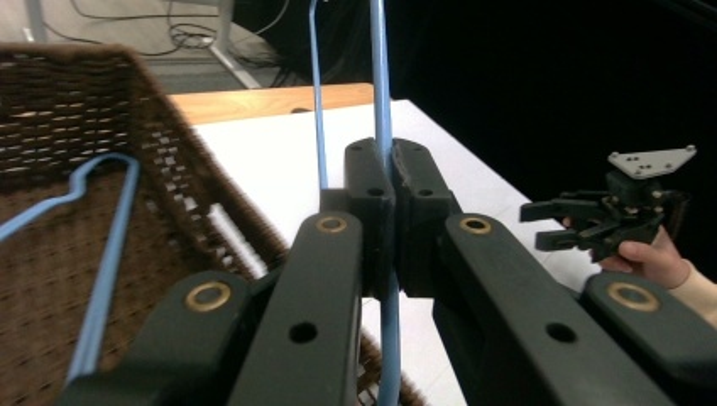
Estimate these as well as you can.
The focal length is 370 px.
Question: Please verify whether the lens is less than 4cm from pixel (430, 256).
A: No B: Yes
Answer: A

Question: Quick one: depth of pixel (545, 212)?
A: 25.8cm B: 45.7cm
Answer: B

Question: From the camera's viewpoint, is pixel (421, 163) closer in than pixel (442, 295)?
A: No B: Yes
Answer: A

Question: Is pixel (477, 58) nearer the camera than pixel (591, 220) is?
A: Yes B: No
Answer: B

Question: Estimate depth: pixel (34, 291).
A: 47.4cm B: 25.3cm
Answer: B

